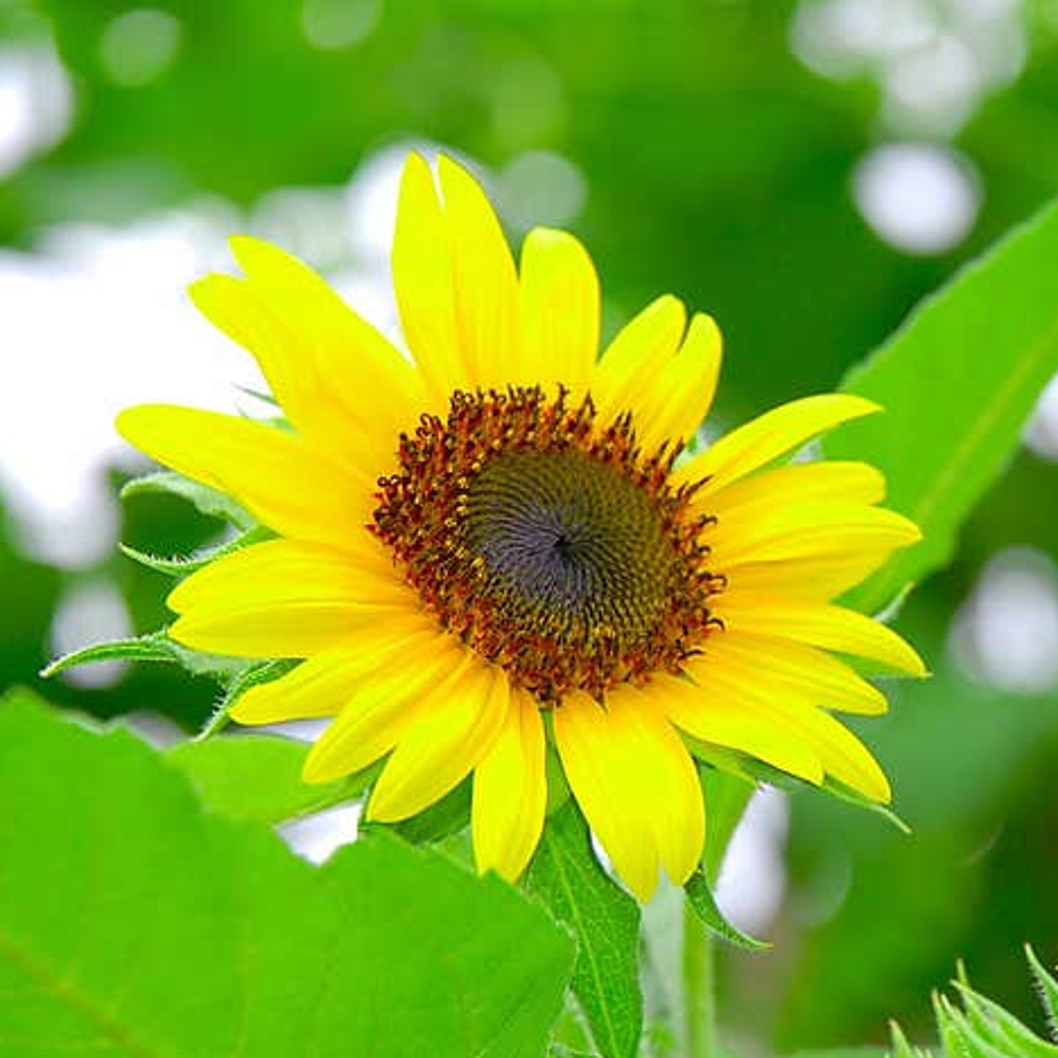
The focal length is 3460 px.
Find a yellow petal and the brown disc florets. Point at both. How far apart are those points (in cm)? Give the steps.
Yellow petal: at (258, 471), depth ≈ 52.1 cm
Brown disc florets: at (548, 541), depth ≈ 56.6 cm
Difference in the image plane ≈ 4.2 cm
Depth difference = 56.6 - 52.1 = 4.5 cm
Total distance = √(difference in the image plane² + depth difference²) = √(4.2² + 4.5²) = 6.2 cm
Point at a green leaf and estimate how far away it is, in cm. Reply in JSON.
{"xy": [1013, 331], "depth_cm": 59.3}
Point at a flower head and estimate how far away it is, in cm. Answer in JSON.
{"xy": [525, 543], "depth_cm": 56.1}
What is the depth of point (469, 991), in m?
0.480
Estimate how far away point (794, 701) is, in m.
0.533
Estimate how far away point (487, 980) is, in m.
0.479
